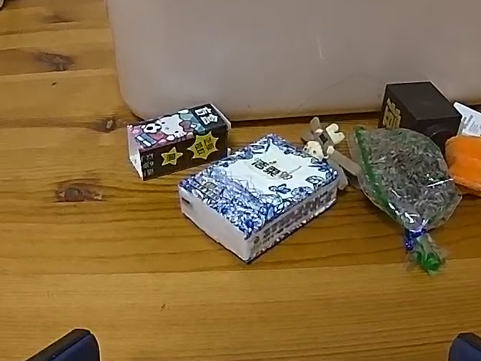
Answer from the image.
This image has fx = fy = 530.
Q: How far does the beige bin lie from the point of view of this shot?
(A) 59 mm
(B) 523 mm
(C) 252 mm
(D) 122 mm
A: C
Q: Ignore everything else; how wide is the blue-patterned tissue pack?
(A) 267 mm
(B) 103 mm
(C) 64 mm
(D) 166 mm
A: C
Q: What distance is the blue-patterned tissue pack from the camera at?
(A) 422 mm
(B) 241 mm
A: B
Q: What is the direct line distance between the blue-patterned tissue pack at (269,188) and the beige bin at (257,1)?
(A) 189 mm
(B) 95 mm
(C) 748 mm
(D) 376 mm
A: B
